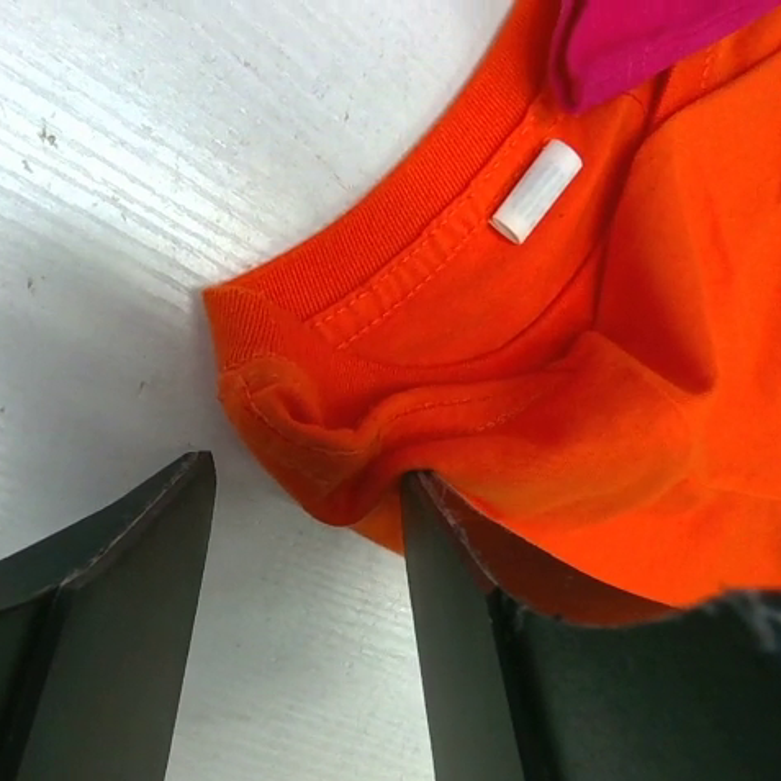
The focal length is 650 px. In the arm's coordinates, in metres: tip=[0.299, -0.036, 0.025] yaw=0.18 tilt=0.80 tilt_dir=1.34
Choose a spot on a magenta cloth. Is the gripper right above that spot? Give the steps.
Magenta cloth: pixel (611, 45)
Spot straight below the gripper: (304, 474)
Error right in the image ≈ 0.076 m
Error up in the image ≈ 0.101 m
Image right, in the arm's axes = (cos(yaw), sin(yaw)) = (cos(0.18), sin(0.18)) = (0.984, 0.179)
Image up, in the arm's axes = (-sin(yaw), cos(yaw)) = (-0.179, 0.984)
Move = error right × image right + error up × image up = 0.076 × (0.984, 0.179) + 0.101 × (-0.179, 0.984) = (0.057, 0.113) m
Goal = tip + move = (0.299, -0.036) + (0.057, 0.113) = (0.356, 0.077) m
Distance to move = √(0.057² + 0.113²) = 0.127 m
Lined up (within 0.02 m)? 0.127 ≥ 0.02, so no
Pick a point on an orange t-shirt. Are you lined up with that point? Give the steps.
Orange t-shirt: pixel (626, 380)
Spot straight below the gripper: (304, 474)
Error right in the image ≈ 0.085 m
Error up in the image ≈ 0.019 m
Image right, in the arm's axes = (cos(yaw), sin(yaw)) = (cos(0.18), sin(0.18)) = (0.984, 0.179)
Image up, in the arm's axes = (-sin(yaw), cos(yaw)) = (-0.179, 0.984)
Move = error right × image right + error up × image up = 0.085 × (0.984, 0.179) + 0.019 × (-0.179, 0.984) = (0.080, 0.034) m
Goal = tip + move = (0.299, -0.036) + (0.080, 0.034) = (0.379, -0.002) m
Distance to move = √(0.080² + 0.034²) = 0.087 m
Lined up (within 0.02 m)? 0.087 ≥ 0.02, so no
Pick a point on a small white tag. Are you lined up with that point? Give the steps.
Small white tag: pixel (555, 164)
Spot straight below the gripper: (304, 474)
Error right in the image ≈ 0.067 m
Error up in the image ≈ 0.073 m
Image right, in the arm's axes = (cos(yaw), sin(yaw)) = (cos(0.18), sin(0.18)) = (0.984, 0.179)
Image up, in the arm's axes = (-sin(yaw), cos(yaw)) = (-0.179, 0.984)
Move = error right × image right + error up × image up = 0.067 × (0.984, 0.179) + 0.073 × (-0.179, 0.984) = (0.053, 0.084) m
Goal = tip + move = (0.299, -0.036) + (0.053, 0.084) = (0.352, 0.048) m
Distance to move = √(0.053² + 0.084²) = 0.099 m
Lined up (within 0.02 m)? 0.099 ≥ 0.02, so no
